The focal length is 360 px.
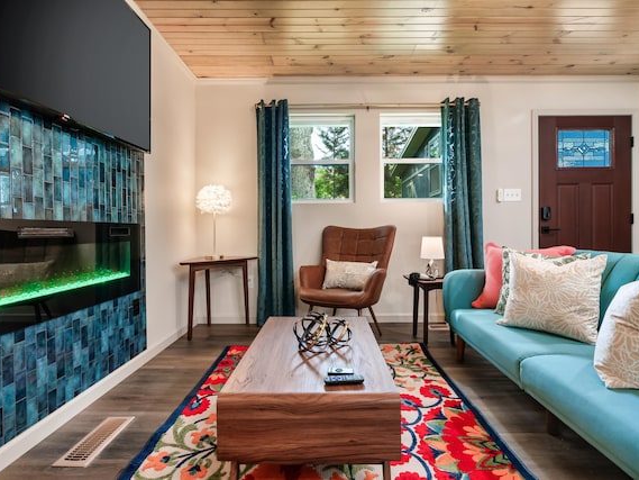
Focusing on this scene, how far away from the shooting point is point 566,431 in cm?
167

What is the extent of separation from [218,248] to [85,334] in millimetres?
1792

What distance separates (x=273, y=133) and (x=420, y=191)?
5.29 feet

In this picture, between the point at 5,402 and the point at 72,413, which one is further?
the point at 72,413

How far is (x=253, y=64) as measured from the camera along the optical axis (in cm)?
332

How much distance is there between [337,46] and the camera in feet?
9.85

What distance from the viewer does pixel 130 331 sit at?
240 centimetres

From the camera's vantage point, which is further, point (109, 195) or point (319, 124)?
point (319, 124)

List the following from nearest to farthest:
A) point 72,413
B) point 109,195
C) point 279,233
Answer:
point 72,413 < point 109,195 < point 279,233

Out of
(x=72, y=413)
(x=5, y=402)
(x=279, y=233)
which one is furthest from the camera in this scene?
(x=279, y=233)

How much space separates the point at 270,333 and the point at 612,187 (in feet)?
12.4

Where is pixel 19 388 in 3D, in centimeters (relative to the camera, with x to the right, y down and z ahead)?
(-128, 63, 150)

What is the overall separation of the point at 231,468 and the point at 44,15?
2042 millimetres

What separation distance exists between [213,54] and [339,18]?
1.19 m

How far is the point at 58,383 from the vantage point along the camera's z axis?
1736 millimetres

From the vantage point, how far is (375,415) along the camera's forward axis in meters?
1.21

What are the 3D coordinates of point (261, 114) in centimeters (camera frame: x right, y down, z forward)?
(-58, -124, 354)

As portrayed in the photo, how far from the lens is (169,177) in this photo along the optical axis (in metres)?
3.02

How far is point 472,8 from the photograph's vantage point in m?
2.52

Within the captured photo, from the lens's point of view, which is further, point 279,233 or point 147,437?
point 279,233

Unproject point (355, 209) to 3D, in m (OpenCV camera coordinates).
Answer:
(0.36, -0.31, 3.68)

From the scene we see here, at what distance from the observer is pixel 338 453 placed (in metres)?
1.21

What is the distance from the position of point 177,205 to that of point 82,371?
165cm
